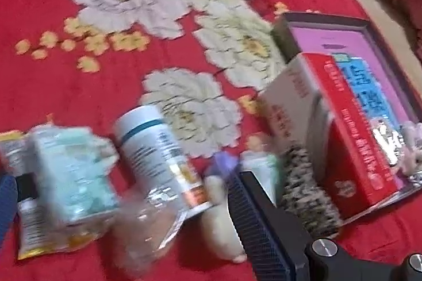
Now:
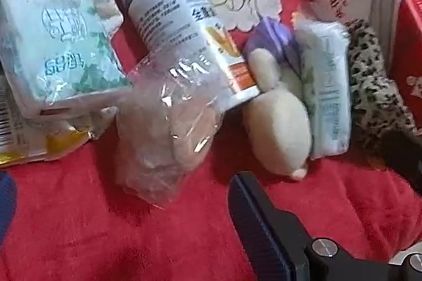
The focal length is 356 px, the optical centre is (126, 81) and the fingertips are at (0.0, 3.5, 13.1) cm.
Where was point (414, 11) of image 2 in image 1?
[343, 130]
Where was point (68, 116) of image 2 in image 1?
[83, 227]
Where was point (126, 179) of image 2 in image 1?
[118, 263]
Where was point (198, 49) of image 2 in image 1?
[166, 181]
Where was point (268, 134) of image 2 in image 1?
[211, 235]
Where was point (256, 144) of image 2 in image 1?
[207, 240]
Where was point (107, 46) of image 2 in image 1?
[106, 182]
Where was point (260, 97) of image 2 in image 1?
[210, 209]
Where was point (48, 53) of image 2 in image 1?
[70, 192]
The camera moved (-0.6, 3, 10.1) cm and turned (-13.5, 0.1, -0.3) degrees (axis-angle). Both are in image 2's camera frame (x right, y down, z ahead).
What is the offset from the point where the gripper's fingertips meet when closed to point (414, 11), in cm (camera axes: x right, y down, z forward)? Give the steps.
In image 1: (343, 130)
Lens distortion: too large to triangulate
Depth ≈ 19.3 cm
Right of the camera ≈ 21.2 cm
Down from the camera ≈ -5.2 cm
From the fingertips = (right, down, depth) − fingertips = (21.2, -5.2, 19.3) − (0.0, 3.5, 13.1) = (21.2, -8.7, 6.2) cm
Between the fingers? no
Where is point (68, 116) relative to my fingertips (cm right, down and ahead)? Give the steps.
In image 1: (83, 227)
Lens distortion: too large to triangulate
Depth ≈ 15.6 cm
Right of the camera = (x − centre x) × depth / focal length = (68 − 126) × 15.6 / 356 = -2.5 cm
Down from the camera = (y − centre y) × depth / focal length = (116 − 81) × 15.6 / 356 = 1.5 cm
From the fingertips = (right, down, depth) − fingertips = (-2.5, 1.5, 15.6) − (0.0, 3.5, 13.1) = (-2.5, -2.0, 2.5) cm
Between the fingers? no
